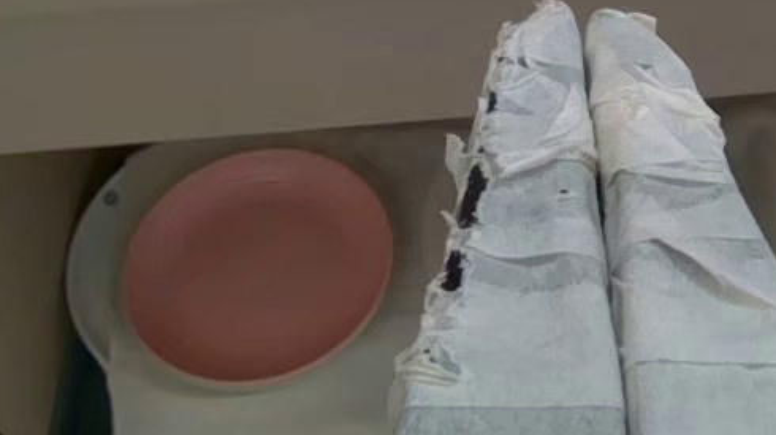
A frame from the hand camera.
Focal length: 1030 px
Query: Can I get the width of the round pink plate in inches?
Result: Approx. 7.8 inches.
